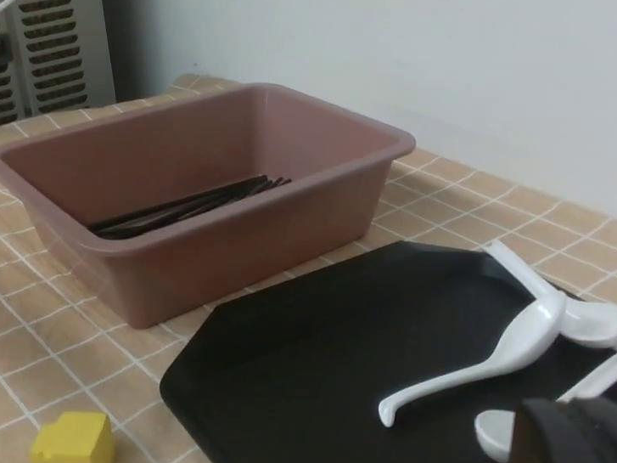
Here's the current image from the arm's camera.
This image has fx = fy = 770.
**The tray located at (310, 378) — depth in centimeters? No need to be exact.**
52 centimetres

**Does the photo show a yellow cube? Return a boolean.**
true

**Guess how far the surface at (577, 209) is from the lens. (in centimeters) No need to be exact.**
75 centimetres

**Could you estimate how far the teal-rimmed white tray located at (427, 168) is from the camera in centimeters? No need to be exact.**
I don't see a teal-rimmed white tray.

